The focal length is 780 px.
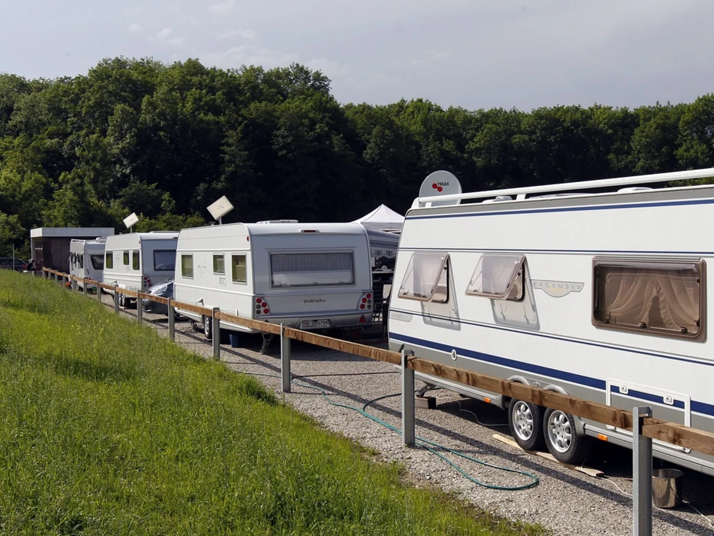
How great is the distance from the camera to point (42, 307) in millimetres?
16748

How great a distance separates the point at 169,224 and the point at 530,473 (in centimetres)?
4679

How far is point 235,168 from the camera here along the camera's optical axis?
2524 inches

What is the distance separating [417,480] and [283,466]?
1.55 m

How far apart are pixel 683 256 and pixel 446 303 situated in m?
3.42

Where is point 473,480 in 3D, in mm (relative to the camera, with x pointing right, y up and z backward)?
(977, -1781, -6530)

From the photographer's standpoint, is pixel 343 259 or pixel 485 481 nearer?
pixel 485 481

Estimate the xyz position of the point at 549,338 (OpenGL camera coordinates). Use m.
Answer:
(1.79, -0.65, -7.21)

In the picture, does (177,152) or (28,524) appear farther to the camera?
(177,152)

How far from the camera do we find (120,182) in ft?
209

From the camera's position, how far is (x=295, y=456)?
5.68m

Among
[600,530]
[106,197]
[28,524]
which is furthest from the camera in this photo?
[106,197]

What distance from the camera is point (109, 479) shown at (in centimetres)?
512

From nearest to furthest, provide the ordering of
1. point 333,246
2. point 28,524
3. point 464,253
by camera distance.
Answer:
point 28,524 → point 464,253 → point 333,246

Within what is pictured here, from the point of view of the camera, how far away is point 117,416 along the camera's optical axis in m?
6.73

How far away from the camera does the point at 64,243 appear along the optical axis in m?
36.9

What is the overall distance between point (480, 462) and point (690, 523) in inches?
78.3

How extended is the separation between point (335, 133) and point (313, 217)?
32.0 feet

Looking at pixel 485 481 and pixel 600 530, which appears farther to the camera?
pixel 485 481

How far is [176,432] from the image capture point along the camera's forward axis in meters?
6.32

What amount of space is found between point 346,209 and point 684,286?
6559 centimetres

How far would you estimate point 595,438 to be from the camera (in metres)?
6.76

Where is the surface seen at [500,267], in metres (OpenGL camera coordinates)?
(1.46, 0.00, -7.92)
